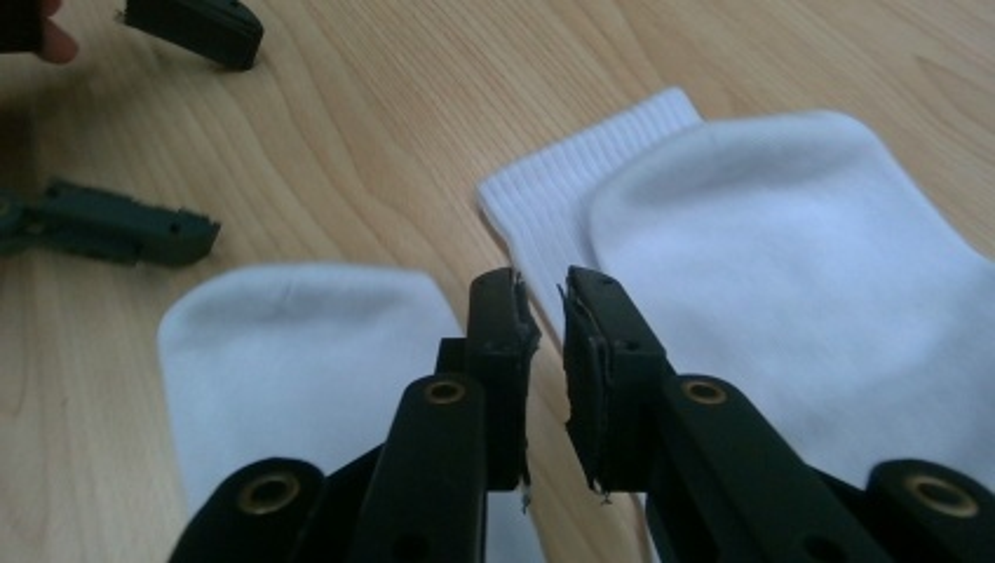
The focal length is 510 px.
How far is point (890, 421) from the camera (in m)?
0.115
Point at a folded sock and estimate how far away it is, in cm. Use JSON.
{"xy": [799, 270], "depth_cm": 13.1}
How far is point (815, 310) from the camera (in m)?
0.127
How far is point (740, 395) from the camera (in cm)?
6.8
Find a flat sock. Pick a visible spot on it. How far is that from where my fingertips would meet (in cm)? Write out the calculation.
Where the fingertips would meet: at (537, 310), depth ≈ 11.2 cm
Flat sock: at (294, 353), depth ≈ 14.1 cm
Ahead = object depth − fingertip depth = 14.1 − 11.2 = 2.9 cm
Right of the fingertips ≈ -6.5 cm
Down from the fingertips ≈ 1.3 cm
Straight-line distance = √(ahead² + right² + down²) = √(2.9² + (-6.5)² + 1.3²) = 7.2 cm
